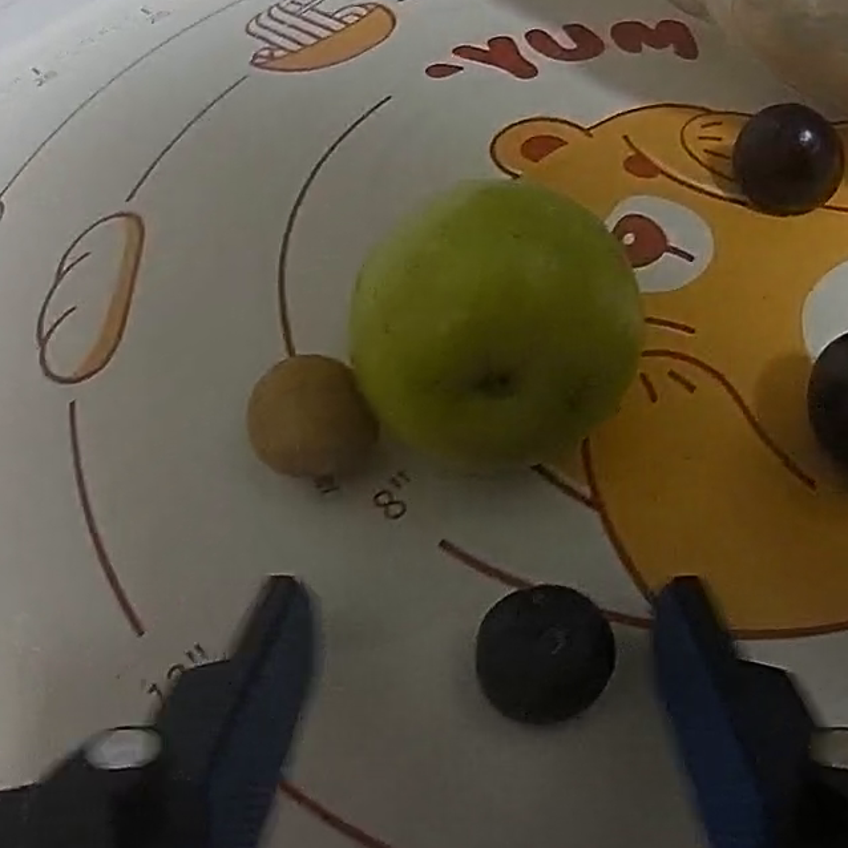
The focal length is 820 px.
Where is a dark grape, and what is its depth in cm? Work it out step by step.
Location: (542, 654)
Opposite edges: (473, 653), (617, 657)
Apparent span = sqrt((617 - 473)^2 + (657 - 653)^2) = 144 px
Actual span ≈ 2.2 cm
Distance = focal length * actual span / apparent span = 820 * 2.2 / 144 = 12.5 cm
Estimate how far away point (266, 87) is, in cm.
23.2
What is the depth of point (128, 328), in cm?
17.3
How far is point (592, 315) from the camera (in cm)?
12.6
